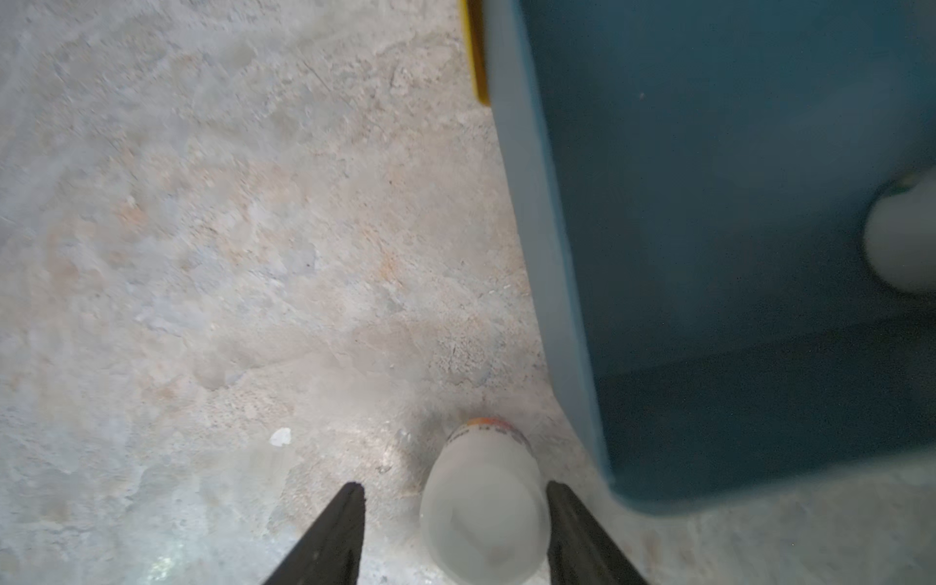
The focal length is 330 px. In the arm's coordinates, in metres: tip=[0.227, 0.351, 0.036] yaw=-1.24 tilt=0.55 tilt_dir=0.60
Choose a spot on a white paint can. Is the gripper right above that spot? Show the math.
White paint can: pixel (486, 511)
Going straight down, the gripper lands at: (458, 491)
Offset right in the picture: about 0.009 m
Offset up in the picture: about 0.002 m
Picture right, in the arm's axes = (cos(yaw), sin(yaw)) = (cos(-1.24), sin(-1.24)) = (0.325, -0.946)
Picture up, in the arm's axes = (-sin(yaw), cos(yaw)) = (0.946, 0.325)
Move = offset right * picture right + offset up * picture up = 0.009 * (0.325, -0.946) + 0.002 * (0.946, 0.325) = (0.005, -0.008) m
New position = tip + move = (0.227, 0.351) + (0.005, -0.008) = (0.232, 0.343) m
Length of the move = sqrt(0.005^2 + (-0.008)^2) = 0.009 m
Lined up (within 0.02 m)? 0.009 < 0.02, so yes
